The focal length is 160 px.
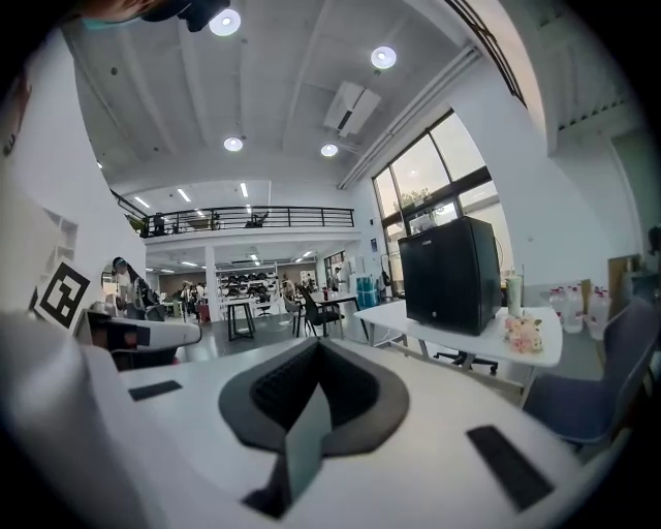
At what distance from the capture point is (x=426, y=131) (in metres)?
3.017

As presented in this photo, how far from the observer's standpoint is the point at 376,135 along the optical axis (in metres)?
4.070

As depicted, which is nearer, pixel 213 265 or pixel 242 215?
pixel 213 265

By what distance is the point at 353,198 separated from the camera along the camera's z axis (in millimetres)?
6212

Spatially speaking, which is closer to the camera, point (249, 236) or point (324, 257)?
point (249, 236)

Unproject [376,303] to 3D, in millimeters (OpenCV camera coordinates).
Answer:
(1733, 1284, 4644)

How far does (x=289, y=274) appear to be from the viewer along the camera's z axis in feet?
24.503

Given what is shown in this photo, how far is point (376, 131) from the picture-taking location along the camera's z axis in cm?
403.4

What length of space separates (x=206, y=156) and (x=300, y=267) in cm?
619.9

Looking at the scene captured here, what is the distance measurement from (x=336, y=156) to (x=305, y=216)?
2.831 m

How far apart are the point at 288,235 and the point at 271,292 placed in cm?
195.2

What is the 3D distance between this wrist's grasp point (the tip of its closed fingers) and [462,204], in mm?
4300

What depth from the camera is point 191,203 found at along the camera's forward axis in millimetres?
6043

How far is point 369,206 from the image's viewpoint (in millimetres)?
5388

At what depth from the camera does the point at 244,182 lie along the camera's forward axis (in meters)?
5.423

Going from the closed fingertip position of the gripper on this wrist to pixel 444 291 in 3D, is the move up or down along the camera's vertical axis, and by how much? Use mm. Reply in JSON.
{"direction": "down", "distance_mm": 80}

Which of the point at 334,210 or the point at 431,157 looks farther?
the point at 334,210

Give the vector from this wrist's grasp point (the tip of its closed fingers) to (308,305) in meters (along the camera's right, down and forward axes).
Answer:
(-0.190, 0.617, 2.265)

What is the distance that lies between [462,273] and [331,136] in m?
6.060

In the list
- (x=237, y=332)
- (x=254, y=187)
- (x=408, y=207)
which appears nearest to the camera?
(x=237, y=332)

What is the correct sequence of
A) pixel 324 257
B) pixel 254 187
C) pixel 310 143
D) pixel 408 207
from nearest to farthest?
pixel 408 207 < pixel 310 143 < pixel 254 187 < pixel 324 257

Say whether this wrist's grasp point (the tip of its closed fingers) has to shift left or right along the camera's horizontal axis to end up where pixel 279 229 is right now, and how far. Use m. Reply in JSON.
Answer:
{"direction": "left", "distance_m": 1.314}

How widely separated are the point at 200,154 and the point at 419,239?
710.0 cm

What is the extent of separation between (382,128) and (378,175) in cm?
166.6

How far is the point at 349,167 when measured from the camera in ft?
18.812

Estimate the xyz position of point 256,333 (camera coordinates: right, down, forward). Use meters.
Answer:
(-1.354, 1.498, 2.999)

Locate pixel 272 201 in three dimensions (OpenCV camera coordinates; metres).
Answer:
(-1.812, -2.240, 5.466)
